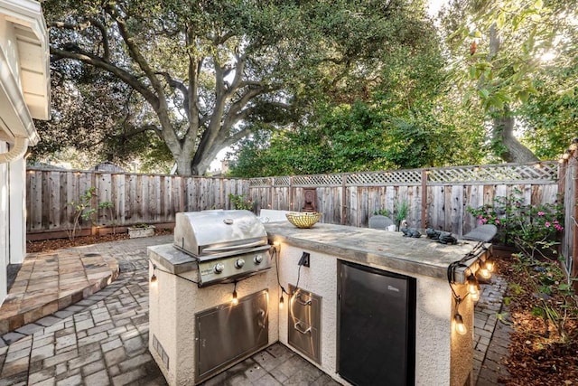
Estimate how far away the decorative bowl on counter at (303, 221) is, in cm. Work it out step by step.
Edges: (285, 216), (320, 216)
Actual size ≈ 37.3 cm
Apparent size = 320 - 285 = 35 px
Focal length ≈ 250 px
Depth = focal length · actual size / apparent size = 250 · 37.3 / 35 = 266.4 cm
